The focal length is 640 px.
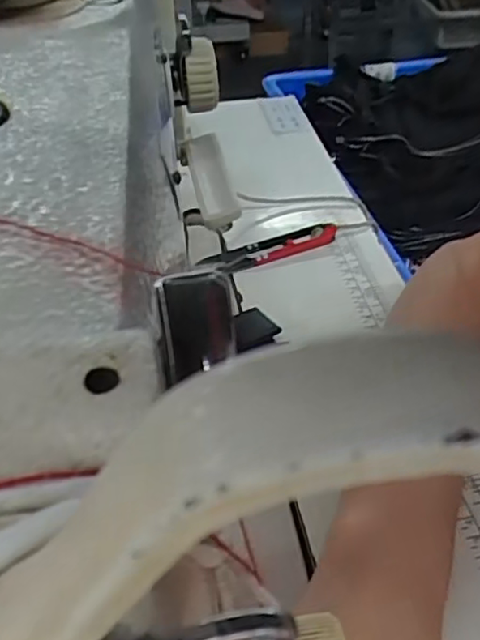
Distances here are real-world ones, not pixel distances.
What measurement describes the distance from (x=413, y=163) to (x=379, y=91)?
107 mm

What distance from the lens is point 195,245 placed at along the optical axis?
1.594ft

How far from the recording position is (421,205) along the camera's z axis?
81.6 cm

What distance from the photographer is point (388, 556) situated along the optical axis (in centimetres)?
23.6

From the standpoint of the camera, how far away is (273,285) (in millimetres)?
432

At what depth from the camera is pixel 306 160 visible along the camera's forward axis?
2.092 ft

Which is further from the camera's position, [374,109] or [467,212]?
[467,212]

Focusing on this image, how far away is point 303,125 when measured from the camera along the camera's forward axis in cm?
63.0

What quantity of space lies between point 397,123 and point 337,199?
316 mm

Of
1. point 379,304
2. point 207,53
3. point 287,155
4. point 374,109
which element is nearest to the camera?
point 207,53

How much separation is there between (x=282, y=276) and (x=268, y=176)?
0.730 ft

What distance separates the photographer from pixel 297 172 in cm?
64.2

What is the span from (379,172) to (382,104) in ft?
0.277

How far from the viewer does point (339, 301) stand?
417mm

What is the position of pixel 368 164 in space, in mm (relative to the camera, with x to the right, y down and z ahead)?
(154, -186, 762)

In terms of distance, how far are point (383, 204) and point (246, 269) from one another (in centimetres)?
40.6

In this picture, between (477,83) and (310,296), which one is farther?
(477,83)

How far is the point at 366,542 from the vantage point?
0.782 ft

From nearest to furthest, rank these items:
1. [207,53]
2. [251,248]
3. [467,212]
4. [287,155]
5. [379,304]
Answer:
[207,53] → [379,304] → [251,248] → [287,155] → [467,212]

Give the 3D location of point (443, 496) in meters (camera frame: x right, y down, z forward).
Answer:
(0.083, 0.071, 0.254)

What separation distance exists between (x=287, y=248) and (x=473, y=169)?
468mm

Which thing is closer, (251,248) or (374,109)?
(251,248)

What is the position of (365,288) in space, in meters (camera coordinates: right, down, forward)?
(0.085, -0.022, 0.428)
